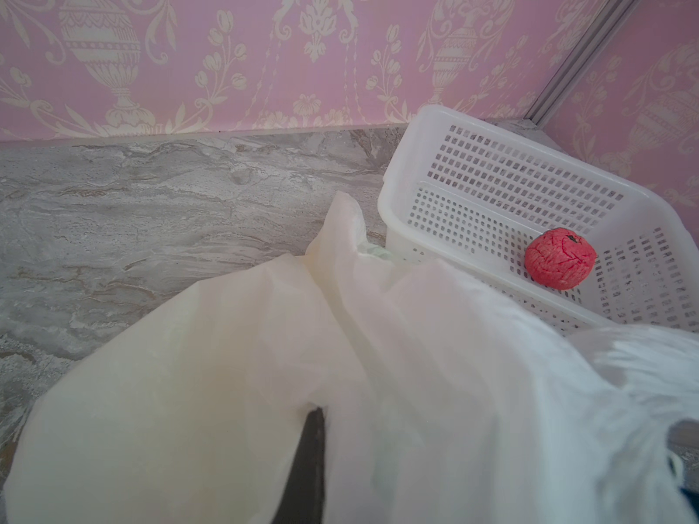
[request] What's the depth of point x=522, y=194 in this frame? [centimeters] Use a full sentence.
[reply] Measured from the camera, point x=522, y=194 is 47.2 centimeters away.
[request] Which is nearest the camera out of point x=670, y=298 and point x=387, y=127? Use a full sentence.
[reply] Of point x=670, y=298 and point x=387, y=127, the one in front from the camera's view is point x=670, y=298.
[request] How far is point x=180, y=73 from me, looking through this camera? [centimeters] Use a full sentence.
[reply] The image puts point x=180, y=73 at a depth of 40.0 centimeters.
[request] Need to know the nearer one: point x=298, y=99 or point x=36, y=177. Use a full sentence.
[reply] Looking at point x=298, y=99 and point x=36, y=177, what sits nearer the lens is point x=36, y=177.
